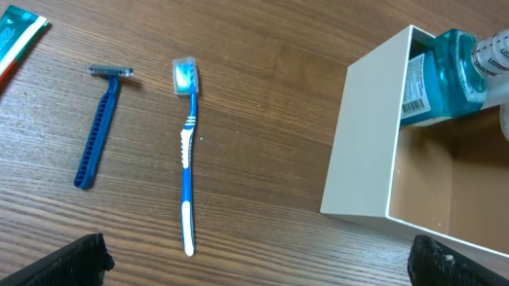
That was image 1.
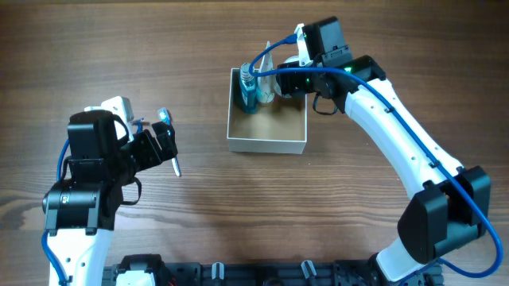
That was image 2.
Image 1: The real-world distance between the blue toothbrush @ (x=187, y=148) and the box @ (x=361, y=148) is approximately 16.7 cm.
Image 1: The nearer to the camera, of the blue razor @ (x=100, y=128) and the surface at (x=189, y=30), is the blue razor @ (x=100, y=128).
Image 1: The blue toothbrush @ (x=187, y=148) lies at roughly 30.1 cm from the camera.
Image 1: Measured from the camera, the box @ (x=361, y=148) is 30.6 cm away.
